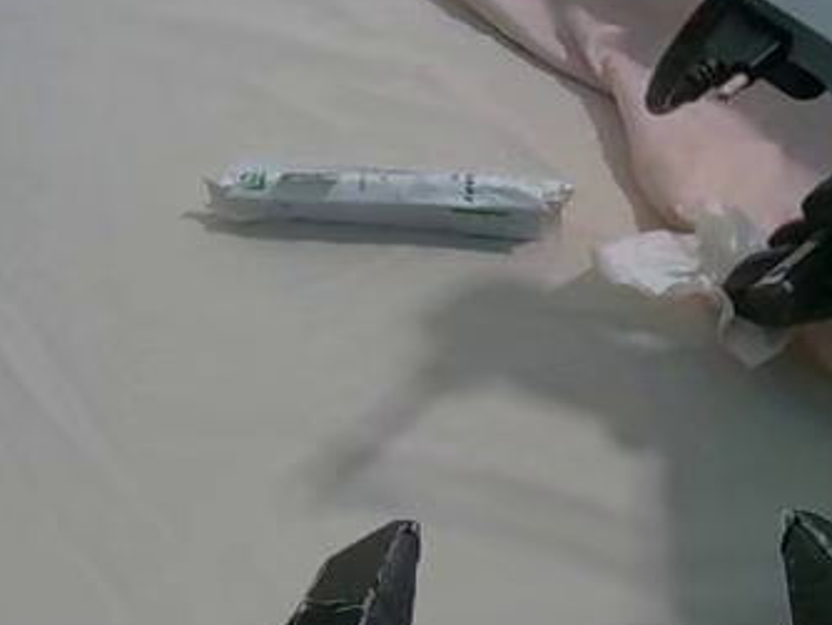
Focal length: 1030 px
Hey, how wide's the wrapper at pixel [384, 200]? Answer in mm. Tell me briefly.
The physical width of the wrapper at pixel [384, 200] comes out to 24 mm.

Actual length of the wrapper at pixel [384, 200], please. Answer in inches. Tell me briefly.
The longest visible dimension of the wrapper at pixel [384, 200] is 5.6 in.

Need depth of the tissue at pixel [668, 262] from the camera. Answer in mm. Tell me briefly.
The estimated depth of the tissue at pixel [668, 262] from the camera is 385 mm.

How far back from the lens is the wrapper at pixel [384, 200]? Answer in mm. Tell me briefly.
The range from the camera to the wrapper at pixel [384, 200] is 407 mm.

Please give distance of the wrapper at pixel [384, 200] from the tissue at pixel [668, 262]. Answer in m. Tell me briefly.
From the wrapper at pixel [384, 200] to the tissue at pixel [668, 262] it is 0.114 m.

